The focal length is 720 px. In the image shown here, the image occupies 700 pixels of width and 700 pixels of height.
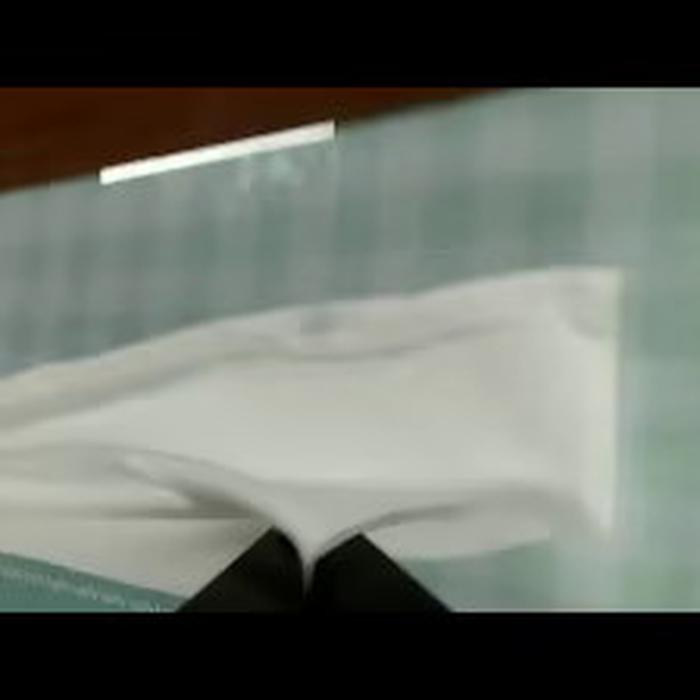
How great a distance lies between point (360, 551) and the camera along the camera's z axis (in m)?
0.165

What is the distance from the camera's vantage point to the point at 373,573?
151 mm

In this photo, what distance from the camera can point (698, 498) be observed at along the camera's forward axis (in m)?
0.427
